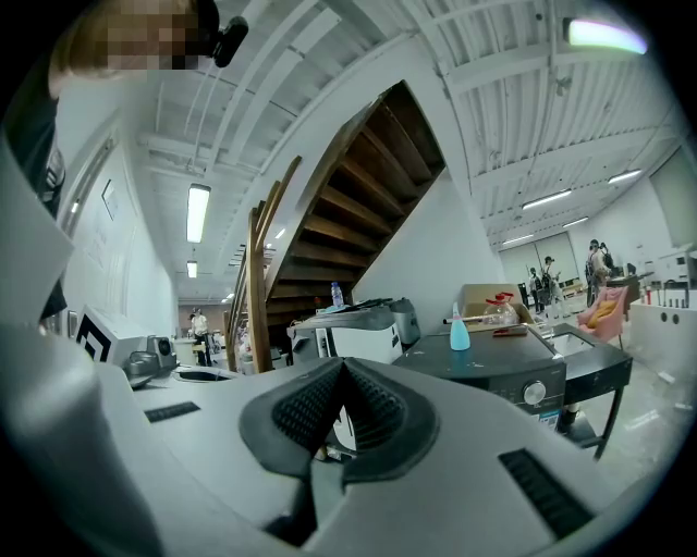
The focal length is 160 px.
[INFO] pixel (415,164) to the staircase near (326,207) dist (m): 1.10
[INFO] the staircase near (326,207) range from camera (m): 1.33
[INFO] straight-line distance pixel (469,156) to pixel (352,151) (m): 1.32
